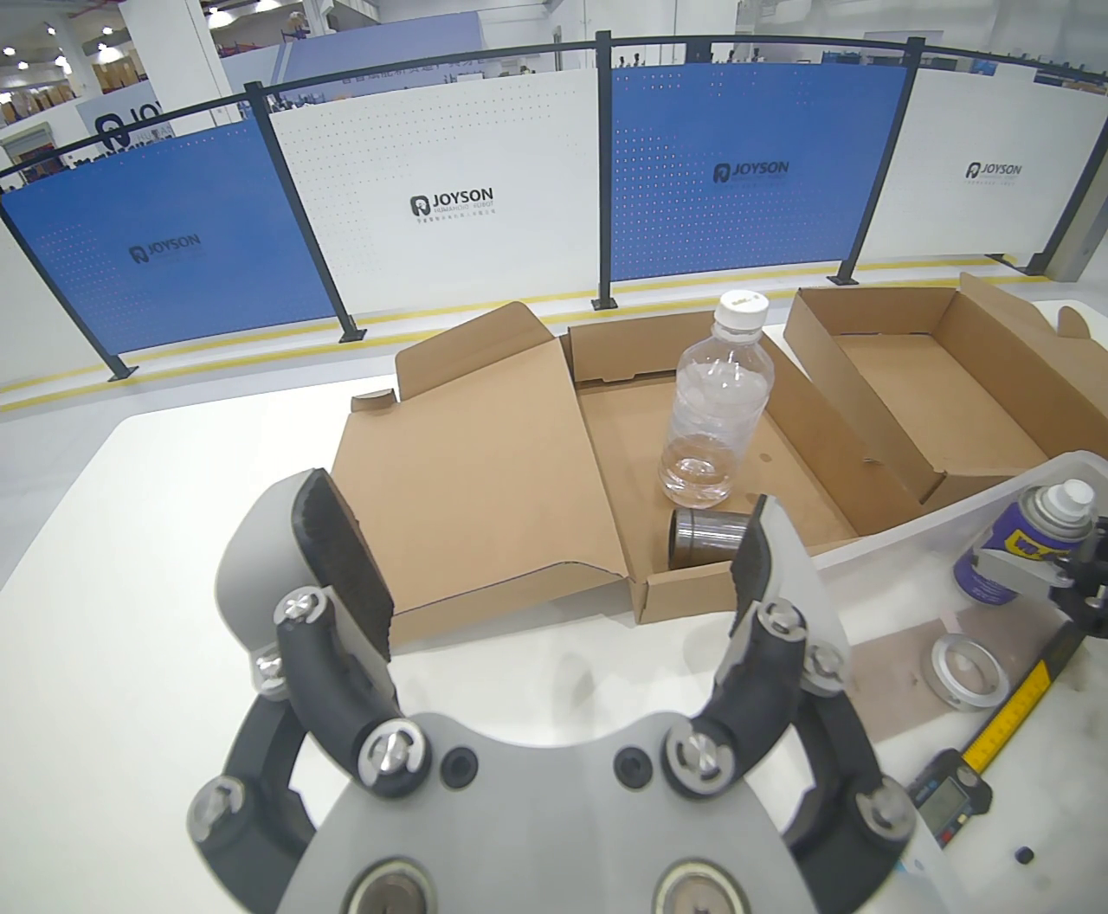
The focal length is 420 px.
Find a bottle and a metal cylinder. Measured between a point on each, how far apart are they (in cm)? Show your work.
Bottle: at (724, 376), depth ~ 27.7 cm
Metal cylinder: at (702, 537), depth ~ 29.6 cm
Gap in the image plane ~ 11.2 cm
Depth gap = 29.6 - 27.7 = 1.9 cm
Straight-line distance = sqrt(gap in the image plane**2 + depth gap**2) = sqrt(11.2**2 + 1.9**2) = 11.4 cm
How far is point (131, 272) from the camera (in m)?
1.961
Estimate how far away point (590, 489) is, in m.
0.317
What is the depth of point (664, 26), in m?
1.952
